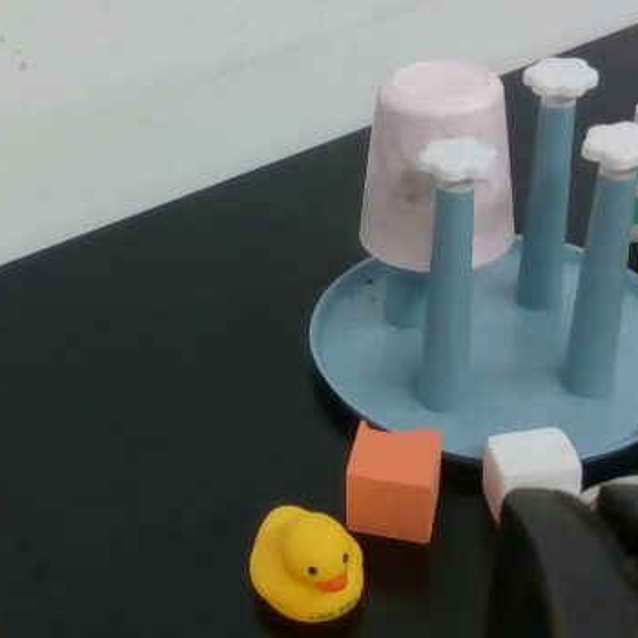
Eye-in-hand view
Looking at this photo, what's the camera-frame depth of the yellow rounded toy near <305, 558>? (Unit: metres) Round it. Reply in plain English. The yellow rounded toy near <305, 558> sits 0.42m from the camera.
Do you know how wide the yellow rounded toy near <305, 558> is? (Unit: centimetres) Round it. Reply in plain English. The yellow rounded toy near <305, 558> measures 5cm across.
